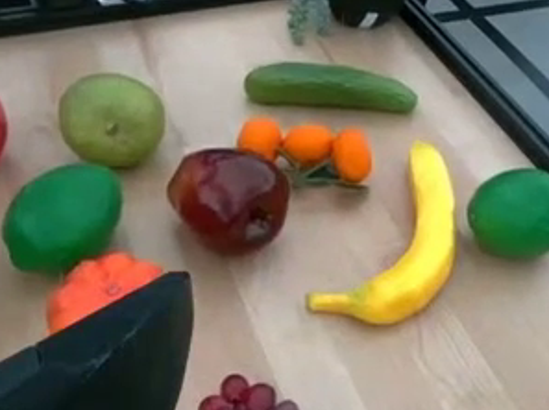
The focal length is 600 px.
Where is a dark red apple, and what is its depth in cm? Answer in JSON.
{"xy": [228, 187], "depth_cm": 40.7}
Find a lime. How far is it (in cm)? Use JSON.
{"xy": [524, 205], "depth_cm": 43.6}
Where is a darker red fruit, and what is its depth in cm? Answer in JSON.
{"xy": [215, 403], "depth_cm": 34.2}
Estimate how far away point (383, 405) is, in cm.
38.3
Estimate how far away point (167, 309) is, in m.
0.091
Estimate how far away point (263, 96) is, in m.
0.558
